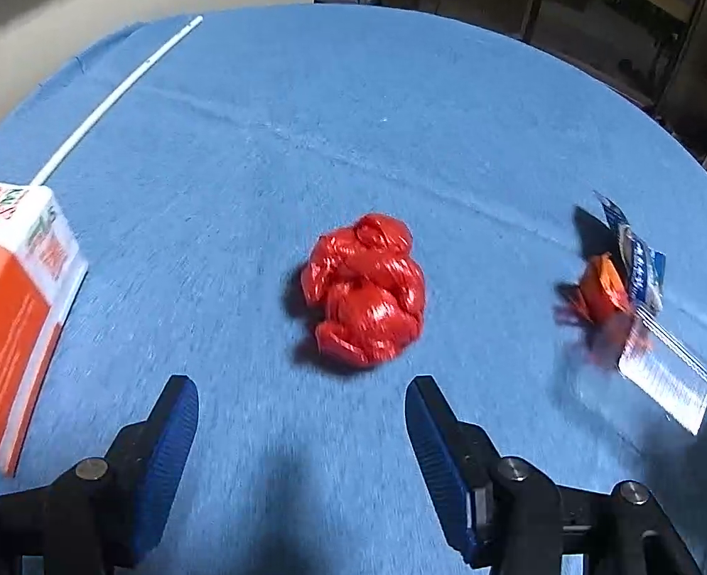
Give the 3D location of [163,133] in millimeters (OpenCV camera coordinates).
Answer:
(-160, -132, 328)

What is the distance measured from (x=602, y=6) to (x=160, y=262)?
295.1cm

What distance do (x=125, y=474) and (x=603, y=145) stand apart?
1.771 ft

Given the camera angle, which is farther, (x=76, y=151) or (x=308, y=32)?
(x=308, y=32)

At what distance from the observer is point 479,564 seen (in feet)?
0.23

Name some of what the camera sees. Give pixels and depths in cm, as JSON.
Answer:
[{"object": "white stick", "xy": [115, 96], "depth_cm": 35.6}, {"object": "blue foil packet", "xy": [642, 264], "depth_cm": 27.8}, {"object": "crumpled red bag", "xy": [365, 301], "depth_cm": 20.8}, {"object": "round blue table", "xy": [369, 126], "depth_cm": 37.6}, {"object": "orange wrapper", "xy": [600, 294], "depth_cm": 26.9}]

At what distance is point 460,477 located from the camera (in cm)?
7.9

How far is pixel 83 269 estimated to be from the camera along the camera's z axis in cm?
23.0

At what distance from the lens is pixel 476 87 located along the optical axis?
45.8 centimetres

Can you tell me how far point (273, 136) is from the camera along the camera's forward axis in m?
0.35

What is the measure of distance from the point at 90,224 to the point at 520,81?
0.52m

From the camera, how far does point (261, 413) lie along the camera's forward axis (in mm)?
214

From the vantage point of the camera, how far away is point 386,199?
320 millimetres

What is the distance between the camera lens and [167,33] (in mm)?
453

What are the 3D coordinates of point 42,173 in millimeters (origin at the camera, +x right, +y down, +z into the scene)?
(-252, -93, 281)

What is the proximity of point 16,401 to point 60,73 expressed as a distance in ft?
1.28

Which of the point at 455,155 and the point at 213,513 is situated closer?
the point at 213,513
